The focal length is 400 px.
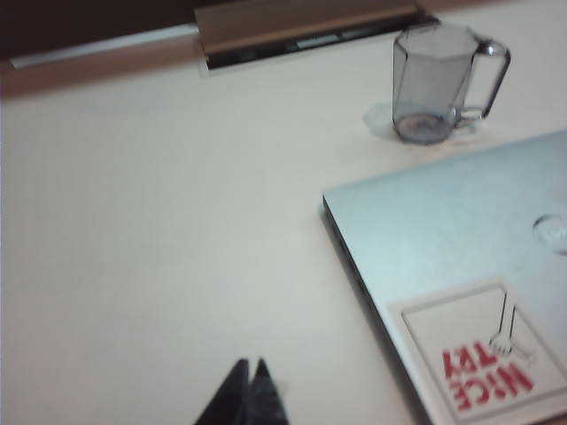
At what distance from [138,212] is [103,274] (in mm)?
77

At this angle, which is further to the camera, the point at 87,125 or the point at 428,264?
the point at 87,125

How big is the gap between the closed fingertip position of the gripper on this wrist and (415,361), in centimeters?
19.4

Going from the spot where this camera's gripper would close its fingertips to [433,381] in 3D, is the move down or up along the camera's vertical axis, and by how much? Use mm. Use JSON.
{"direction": "down", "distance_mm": 65}

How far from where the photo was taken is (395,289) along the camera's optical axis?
0.296 metres

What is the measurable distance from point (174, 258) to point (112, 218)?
0.092 meters

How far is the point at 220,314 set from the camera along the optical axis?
0.318m

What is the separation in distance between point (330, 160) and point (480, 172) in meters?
0.149

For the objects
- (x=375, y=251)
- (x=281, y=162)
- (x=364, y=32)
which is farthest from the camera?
(x=364, y=32)

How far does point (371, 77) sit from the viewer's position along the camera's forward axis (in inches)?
21.83

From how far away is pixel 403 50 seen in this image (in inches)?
15.29

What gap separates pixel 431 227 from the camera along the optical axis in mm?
333

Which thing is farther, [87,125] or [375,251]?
[87,125]

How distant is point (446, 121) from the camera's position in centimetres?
42.7

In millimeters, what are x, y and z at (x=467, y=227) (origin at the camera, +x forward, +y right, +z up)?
(330, 144, -11)

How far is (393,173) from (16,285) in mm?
356

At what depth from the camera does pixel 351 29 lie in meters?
0.668

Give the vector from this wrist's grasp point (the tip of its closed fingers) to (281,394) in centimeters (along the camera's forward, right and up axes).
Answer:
(17.6, 0.3, -8.3)

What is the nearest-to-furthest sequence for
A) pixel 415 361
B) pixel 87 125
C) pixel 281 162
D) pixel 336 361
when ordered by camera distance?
1. pixel 415 361
2. pixel 336 361
3. pixel 281 162
4. pixel 87 125

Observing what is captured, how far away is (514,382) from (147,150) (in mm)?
426

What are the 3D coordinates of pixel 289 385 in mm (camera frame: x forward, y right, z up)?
(275, -1, -117)

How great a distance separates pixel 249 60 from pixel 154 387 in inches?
19.44

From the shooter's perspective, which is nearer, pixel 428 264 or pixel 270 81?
pixel 428 264

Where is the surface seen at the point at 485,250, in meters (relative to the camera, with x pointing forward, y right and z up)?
(0.313, 0.151, -0.028)

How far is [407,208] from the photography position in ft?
1.149

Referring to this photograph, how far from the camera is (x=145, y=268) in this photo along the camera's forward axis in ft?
1.168

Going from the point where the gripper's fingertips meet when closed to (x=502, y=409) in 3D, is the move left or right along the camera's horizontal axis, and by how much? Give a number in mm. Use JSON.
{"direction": "right", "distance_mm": 132}
